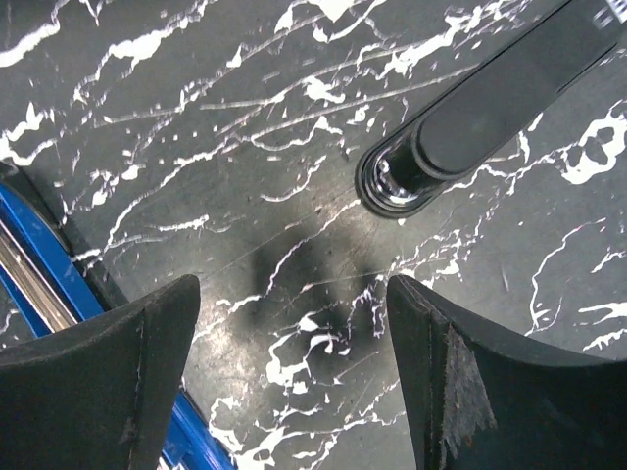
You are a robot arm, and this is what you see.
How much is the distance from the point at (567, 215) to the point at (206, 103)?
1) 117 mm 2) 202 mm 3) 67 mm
2
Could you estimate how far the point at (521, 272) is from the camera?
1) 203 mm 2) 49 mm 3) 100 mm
1
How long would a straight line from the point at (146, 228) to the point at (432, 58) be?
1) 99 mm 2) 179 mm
2
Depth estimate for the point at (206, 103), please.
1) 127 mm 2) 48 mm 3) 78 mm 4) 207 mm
4
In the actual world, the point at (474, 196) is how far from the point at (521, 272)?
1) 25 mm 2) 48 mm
2
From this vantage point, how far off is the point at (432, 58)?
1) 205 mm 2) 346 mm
1
